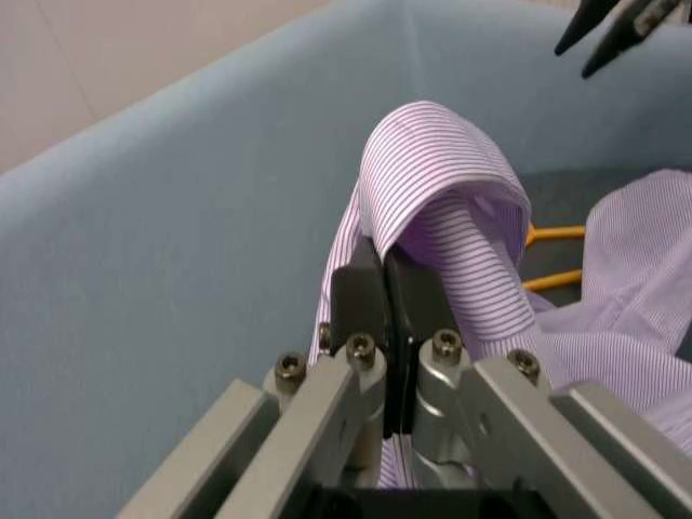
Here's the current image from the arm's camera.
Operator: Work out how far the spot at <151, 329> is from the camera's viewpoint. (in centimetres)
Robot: Around 46.7 cm.
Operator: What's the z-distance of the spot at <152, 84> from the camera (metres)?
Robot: Around 0.575 m.
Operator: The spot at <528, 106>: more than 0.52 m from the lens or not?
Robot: Yes.
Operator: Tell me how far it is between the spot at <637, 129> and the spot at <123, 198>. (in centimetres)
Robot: Around 77.7 cm.
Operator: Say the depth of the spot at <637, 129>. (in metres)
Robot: Around 0.574 m.
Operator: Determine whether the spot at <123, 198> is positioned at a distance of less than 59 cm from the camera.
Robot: Yes.
